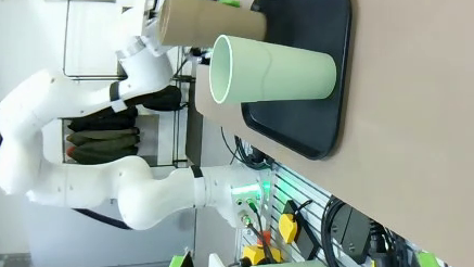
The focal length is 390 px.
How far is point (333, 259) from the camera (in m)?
0.795
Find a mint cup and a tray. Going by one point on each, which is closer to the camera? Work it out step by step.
Mint cup: at (252, 71), depth ≈ 45.9 cm
Tray: at (309, 14), depth ≈ 58.4 cm
Compare the depths: 45.9 < 58.4
Closer to the camera: mint cup
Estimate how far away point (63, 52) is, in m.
3.610
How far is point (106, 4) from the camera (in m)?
3.678
